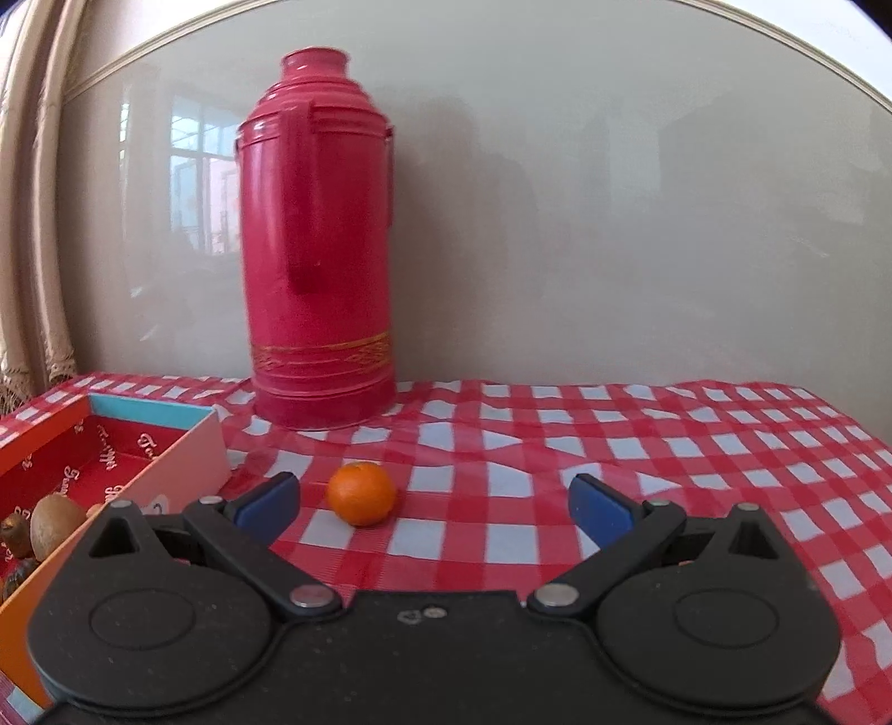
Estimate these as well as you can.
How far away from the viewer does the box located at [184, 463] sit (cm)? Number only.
22.3
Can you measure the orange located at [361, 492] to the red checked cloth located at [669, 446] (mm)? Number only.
258
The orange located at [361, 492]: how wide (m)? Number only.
0.042
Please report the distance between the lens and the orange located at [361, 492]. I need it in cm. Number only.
23.3
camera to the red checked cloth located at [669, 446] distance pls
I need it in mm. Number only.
314
